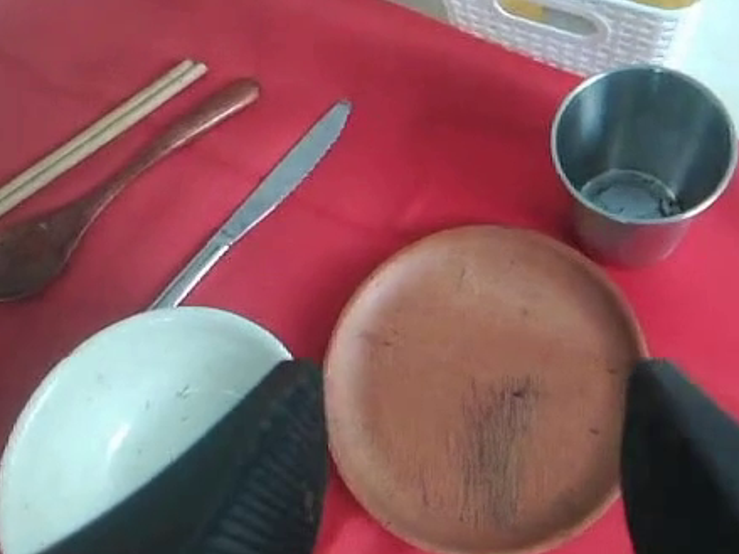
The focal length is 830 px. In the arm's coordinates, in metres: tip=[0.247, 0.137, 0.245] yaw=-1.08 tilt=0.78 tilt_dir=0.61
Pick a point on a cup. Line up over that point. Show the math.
Cup: pixel (645, 145)
Going straight down, the gripper lands at: (531, 515)
Offset right in the image: about 0.060 m
Offset up in the image: about 0.171 m
Image right, in the arm's axes = (cos(yaw), sin(yaw)) = (cos(-1.08), sin(-1.08)) = (0.471, -0.882)
Image up, in the arm's axes = (-sin(yaw), cos(yaw)) = (0.882, 0.471)
Move = offset right * image right + offset up * image up = 0.060 * (0.471, -0.882) + 0.171 * (0.882, 0.471) = (0.179, 0.028) m
Target = tip + move = (0.247, 0.137) + (0.179, 0.028) = (0.426, 0.165) m
Distance to move = sqrt(0.179^2 + 0.028^2) = 0.181 m
Lined up already (within 0.02 m)? 0.181 >= 0.02, so no
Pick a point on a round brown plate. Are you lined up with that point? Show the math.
Round brown plate: pixel (480, 361)
Going straight down, the gripper lands at: (531, 515)
Offset right in the image: about -0.022 m
Offset up in the image: about 0.066 m
Image right, in the arm's axes = (cos(yaw), sin(yaw)) = (cos(-1.08), sin(-1.08)) = (0.471, -0.882)
Image up, in the arm's axes = (-sin(yaw), cos(yaw)) = (0.882, 0.471)
Move = offset right * image right + offset up * image up = -0.022 * (0.471, -0.882) + 0.066 * (0.882, 0.471) = (0.048, 0.050) m
Target = tip + move = (0.247, 0.137) + (0.048, 0.050) = (0.295, 0.187) m
Distance to move = sqrt(0.048^2 + 0.050^2) = 0.069 m
Lined up (within 0.02 m)? 0.069 >= 0.02, so no
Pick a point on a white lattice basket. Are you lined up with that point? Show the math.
White lattice basket: pixel (593, 32)
Going straight down, the gripper lands at: (531, 515)
Offset right in the image: about 0.036 m
Offset up in the image: about 0.227 m
Image right, in the arm's axes = (cos(yaw), sin(yaw)) = (cos(-1.08), sin(-1.08)) = (0.471, -0.882)
Image up, in the arm's axes = (-sin(yaw), cos(yaw)) = (0.882, 0.471)
Move = offset right * image right + offset up * image up = 0.036 * (0.471, -0.882) + 0.227 * (0.882, 0.471) = (0.217, 0.075) m
Target = tip + move = (0.247, 0.137) + (0.217, 0.075) = (0.464, 0.212) m
Distance to move = sqrt(0.217^2 + 0.075^2) = 0.230 m
Lined up (within 0.02 m)? 0.230 >= 0.02, so no
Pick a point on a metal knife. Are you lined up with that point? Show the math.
Metal knife: pixel (297, 164)
Going straight down, the gripper lands at: (531, 515)
Offset right in the image: about -0.125 m
Offset up in the image: about 0.177 m
Image right, in the arm's axes = (cos(yaw), sin(yaw)) = (cos(-1.08), sin(-1.08)) = (0.471, -0.882)
Image up, in the arm's axes = (-sin(yaw), cos(yaw)) = (0.882, 0.471)
Move = offset right * image right + offset up * image up = -0.125 * (0.471, -0.882) + 0.177 * (0.882, 0.471) = (0.097, 0.194) m
Target = tip + move = (0.247, 0.137) + (0.097, 0.194) = (0.344, 0.331) m
Distance to move = sqrt(0.097^2 + 0.194^2) = 0.217 m
Lined up (within 0.02 m)? 0.217 >= 0.02, so no
